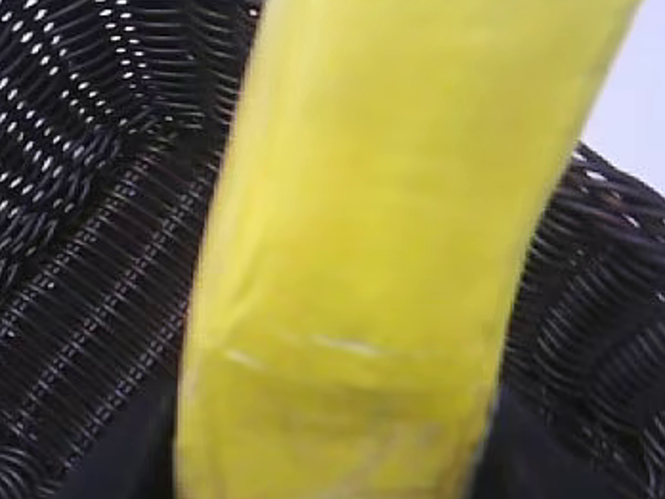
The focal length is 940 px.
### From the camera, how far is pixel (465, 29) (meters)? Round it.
0.09 m or so.

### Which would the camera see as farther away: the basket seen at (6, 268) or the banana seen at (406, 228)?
The basket.

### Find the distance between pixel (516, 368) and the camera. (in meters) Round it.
That's 0.30 m.

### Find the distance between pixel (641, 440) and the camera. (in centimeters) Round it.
29 cm, roughly.

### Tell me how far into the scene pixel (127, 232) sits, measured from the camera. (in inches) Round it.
Roughly 13 in from the viewpoint.

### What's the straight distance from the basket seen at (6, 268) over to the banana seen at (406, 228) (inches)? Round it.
10 in

